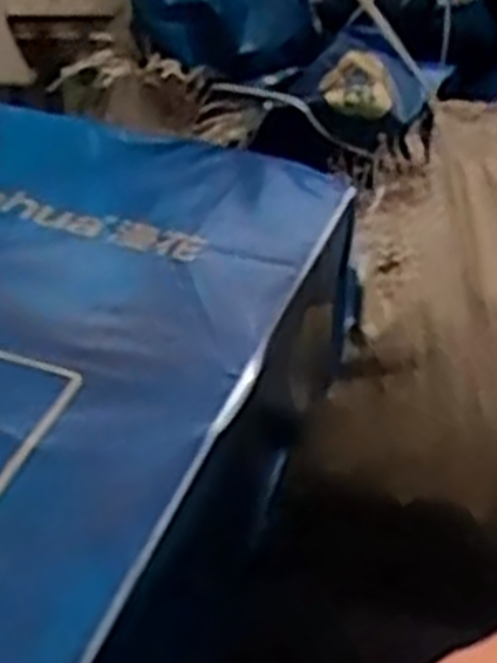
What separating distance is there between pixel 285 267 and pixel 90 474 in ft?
0.44

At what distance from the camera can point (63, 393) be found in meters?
0.37

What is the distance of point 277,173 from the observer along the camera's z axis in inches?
19.69

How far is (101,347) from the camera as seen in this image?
39.4 cm

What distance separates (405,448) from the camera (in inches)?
24.37

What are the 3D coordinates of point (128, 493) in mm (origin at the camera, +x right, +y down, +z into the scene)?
(-37, 50, 341)

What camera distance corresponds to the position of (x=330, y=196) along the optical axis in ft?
1.59

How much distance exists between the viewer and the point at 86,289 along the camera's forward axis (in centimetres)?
42.1

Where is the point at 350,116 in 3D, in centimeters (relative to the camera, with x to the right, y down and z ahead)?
(5.1, -10.6, 54.5)

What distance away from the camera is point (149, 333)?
402mm

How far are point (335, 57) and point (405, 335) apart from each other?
0.496 ft

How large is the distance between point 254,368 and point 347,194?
0.432 ft

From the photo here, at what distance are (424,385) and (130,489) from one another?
29.7 centimetres

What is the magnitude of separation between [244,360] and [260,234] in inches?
3.34

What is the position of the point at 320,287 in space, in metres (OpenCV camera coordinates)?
(0.030, -0.018, 0.459)

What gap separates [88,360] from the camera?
386 millimetres

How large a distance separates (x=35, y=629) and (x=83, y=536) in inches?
1.39

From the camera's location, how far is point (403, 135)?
567 millimetres
